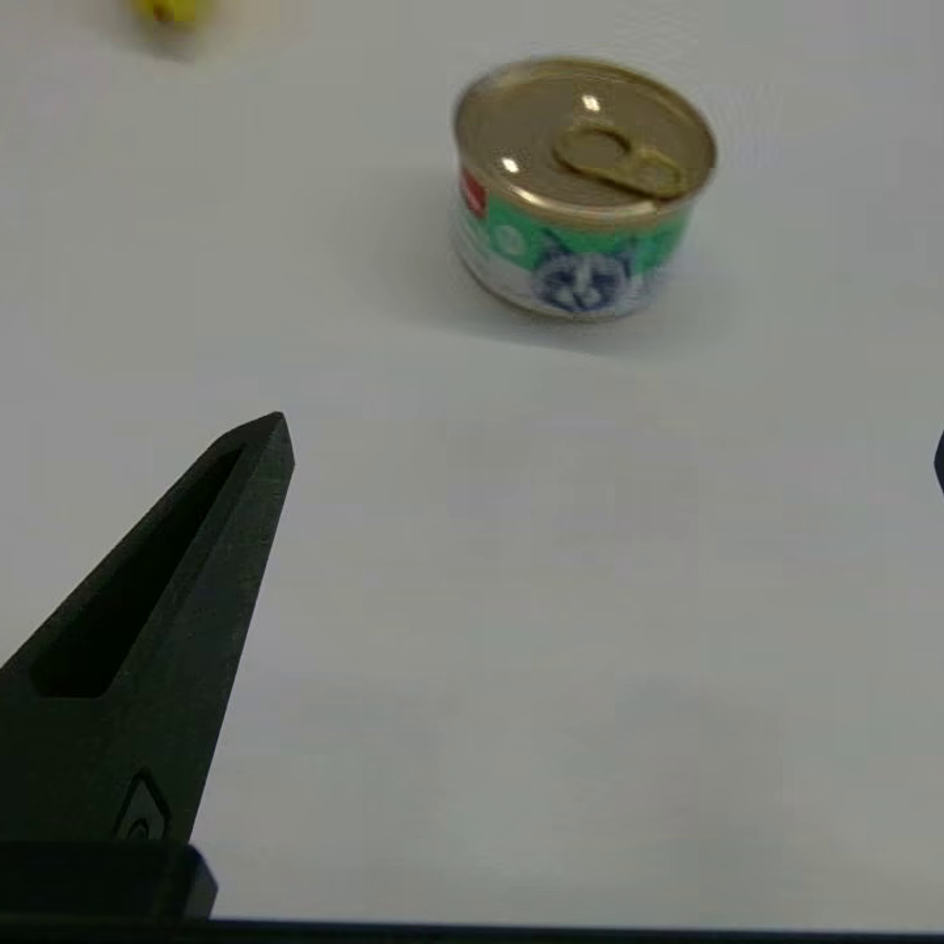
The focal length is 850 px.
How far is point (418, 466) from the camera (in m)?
0.196
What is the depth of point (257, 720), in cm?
15.8
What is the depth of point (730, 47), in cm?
33.7
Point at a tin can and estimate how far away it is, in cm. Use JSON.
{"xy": [586, 146], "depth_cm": 22.1}
